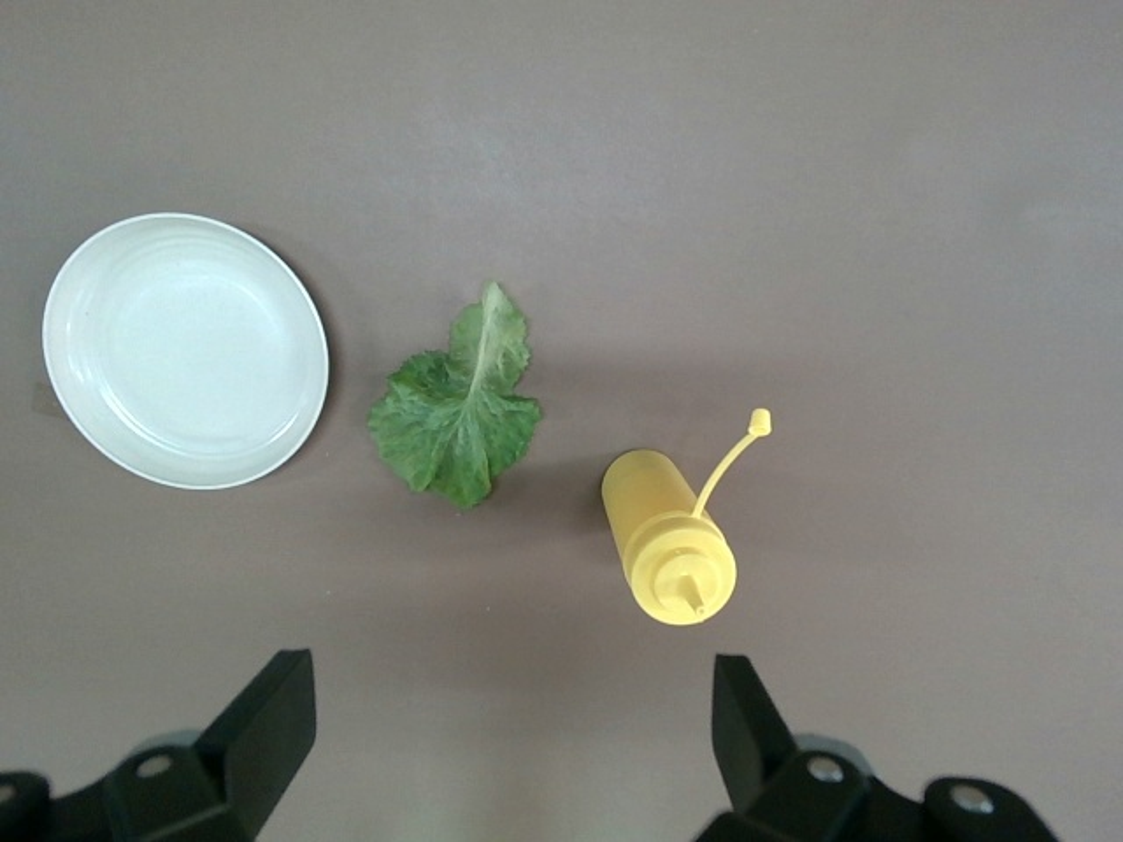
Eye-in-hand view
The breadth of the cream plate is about 20.1 centimeters.
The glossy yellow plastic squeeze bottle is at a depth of 38.1 centimeters.
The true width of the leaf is 14.0 centimeters.
